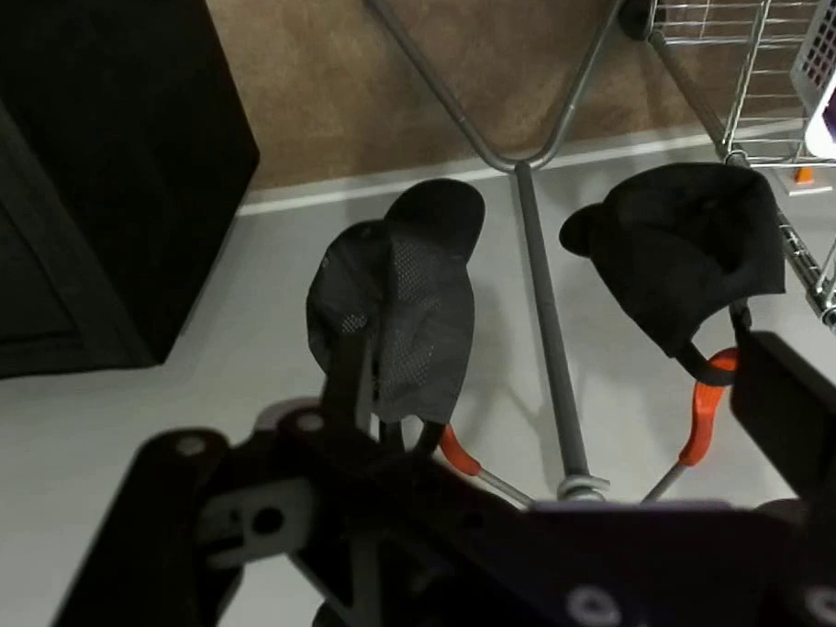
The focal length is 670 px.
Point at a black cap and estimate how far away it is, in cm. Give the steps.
Location: (684, 242)
Opposite edges: (611, 293), (773, 193)
Apparent size = √((773 - 611)² + (293 - 193)²) = 190 px
Actual size ≈ 16.2 cm
Distance from the camera = focal length · actual size / apparent size = 670 · 16.2 / 190 = 57.1 cm
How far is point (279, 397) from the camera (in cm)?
115.5
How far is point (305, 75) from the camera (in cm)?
151.5
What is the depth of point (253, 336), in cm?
129.8
